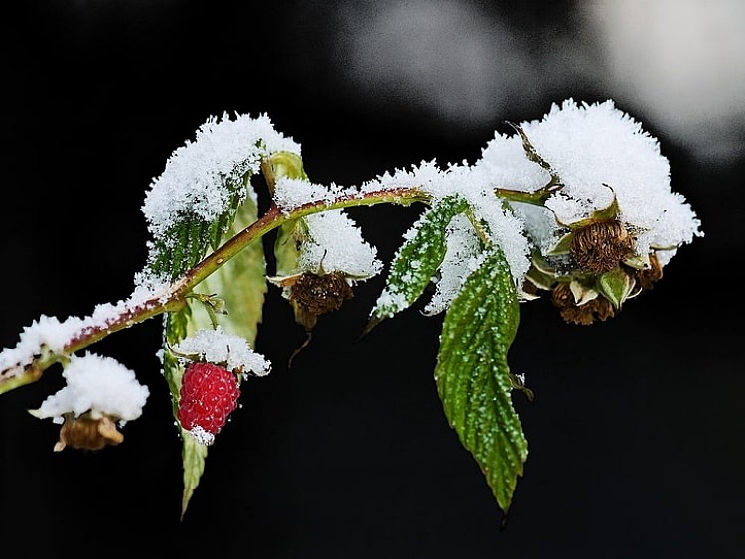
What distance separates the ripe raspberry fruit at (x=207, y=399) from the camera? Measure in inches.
approx. 10.4 inches
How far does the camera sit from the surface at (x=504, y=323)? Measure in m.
approx. 0.241 metres
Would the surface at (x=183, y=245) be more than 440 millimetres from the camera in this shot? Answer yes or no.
no
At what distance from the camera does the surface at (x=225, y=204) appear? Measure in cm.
approx. 26.3 centimetres
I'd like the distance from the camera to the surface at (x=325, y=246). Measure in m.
approx. 0.281 metres
